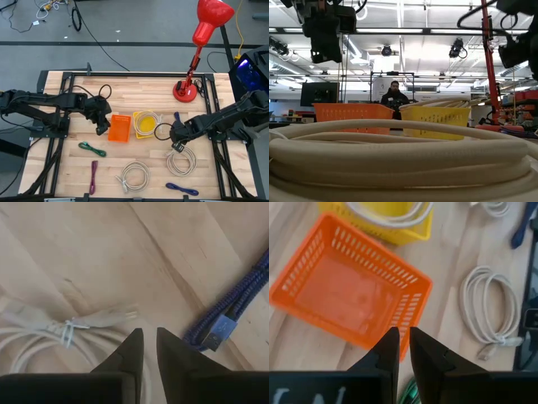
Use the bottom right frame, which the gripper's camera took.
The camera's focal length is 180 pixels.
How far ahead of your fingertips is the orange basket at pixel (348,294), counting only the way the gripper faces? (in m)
0.137 m
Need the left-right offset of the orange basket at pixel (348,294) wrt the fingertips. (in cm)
6.5 cm to the left
